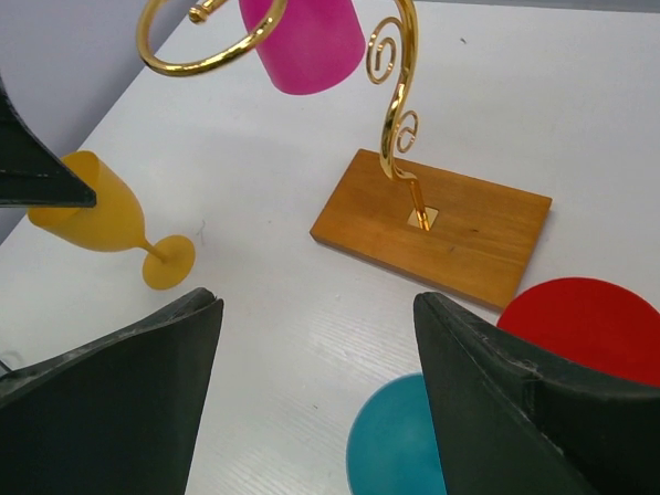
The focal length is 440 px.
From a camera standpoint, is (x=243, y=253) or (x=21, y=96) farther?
(x=21, y=96)

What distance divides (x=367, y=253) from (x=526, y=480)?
0.366 meters

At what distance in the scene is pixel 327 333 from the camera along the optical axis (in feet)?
1.416

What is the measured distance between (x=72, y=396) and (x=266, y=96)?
0.614m

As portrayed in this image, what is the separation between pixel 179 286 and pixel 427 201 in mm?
302

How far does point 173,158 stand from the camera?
62.3 cm

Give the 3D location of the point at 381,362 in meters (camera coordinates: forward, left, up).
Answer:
(0.403, -0.048, -0.107)

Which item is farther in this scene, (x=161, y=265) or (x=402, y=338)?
(x=161, y=265)

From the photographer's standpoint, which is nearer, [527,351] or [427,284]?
[527,351]

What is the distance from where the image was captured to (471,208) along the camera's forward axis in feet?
1.398

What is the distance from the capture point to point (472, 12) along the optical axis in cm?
58.0

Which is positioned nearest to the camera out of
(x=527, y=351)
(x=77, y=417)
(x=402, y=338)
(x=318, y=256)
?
(x=77, y=417)

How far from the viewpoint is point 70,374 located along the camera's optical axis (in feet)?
0.241

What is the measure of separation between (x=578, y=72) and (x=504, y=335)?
1.652 ft

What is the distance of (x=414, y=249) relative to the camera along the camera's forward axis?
42.5 cm

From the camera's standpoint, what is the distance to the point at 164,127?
2.177 ft

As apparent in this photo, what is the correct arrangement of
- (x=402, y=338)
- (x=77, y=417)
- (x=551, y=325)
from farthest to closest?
1. (x=402, y=338)
2. (x=551, y=325)
3. (x=77, y=417)

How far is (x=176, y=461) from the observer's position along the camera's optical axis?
0.106 meters

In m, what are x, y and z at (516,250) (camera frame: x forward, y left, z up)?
(0.395, -0.169, -0.003)

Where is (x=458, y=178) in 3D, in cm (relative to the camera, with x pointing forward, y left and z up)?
(44.5, -13.1, 7.1)

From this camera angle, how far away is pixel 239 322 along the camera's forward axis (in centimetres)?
46.7

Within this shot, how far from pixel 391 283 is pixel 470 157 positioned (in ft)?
0.552
